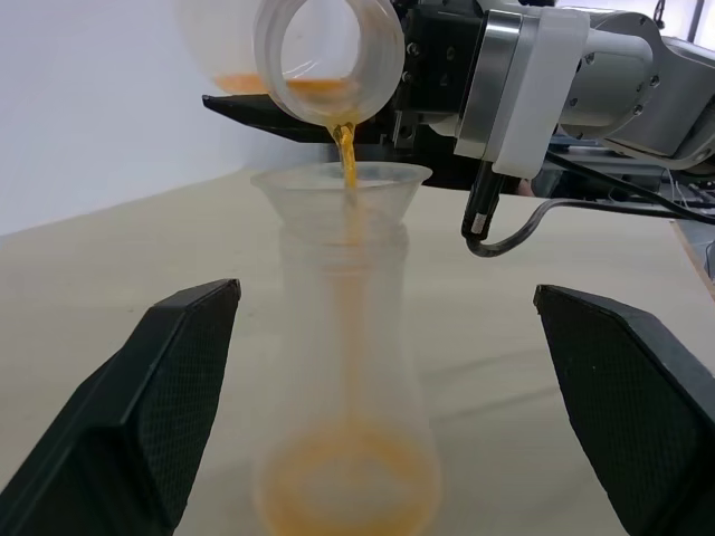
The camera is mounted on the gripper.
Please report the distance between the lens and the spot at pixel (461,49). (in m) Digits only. 0.152
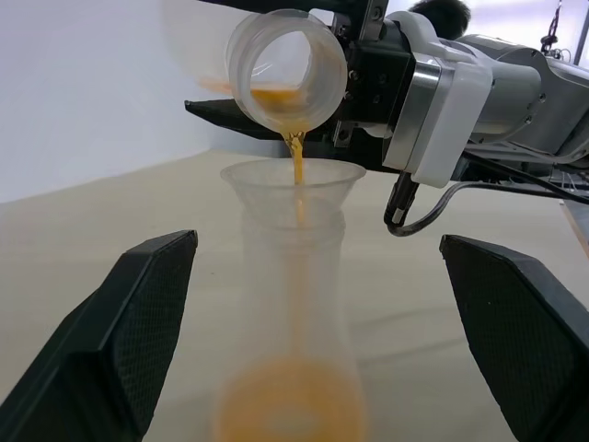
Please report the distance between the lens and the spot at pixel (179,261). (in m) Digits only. 0.088
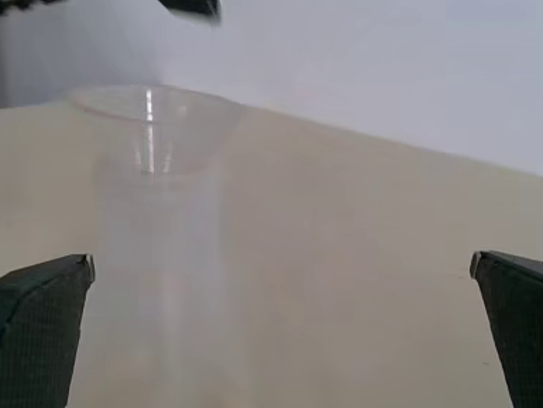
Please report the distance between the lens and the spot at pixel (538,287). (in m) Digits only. 0.080
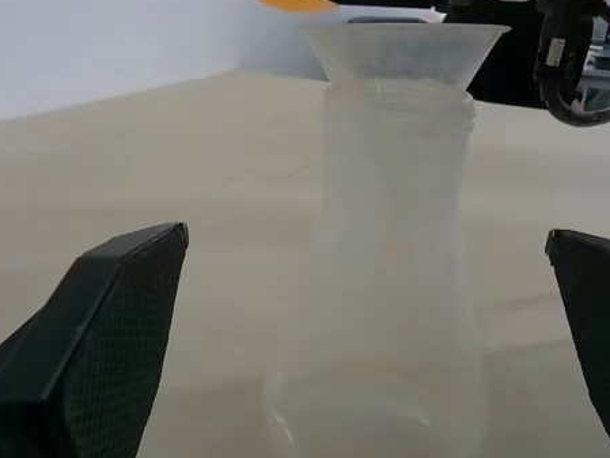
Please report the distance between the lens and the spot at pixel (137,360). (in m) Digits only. 0.078
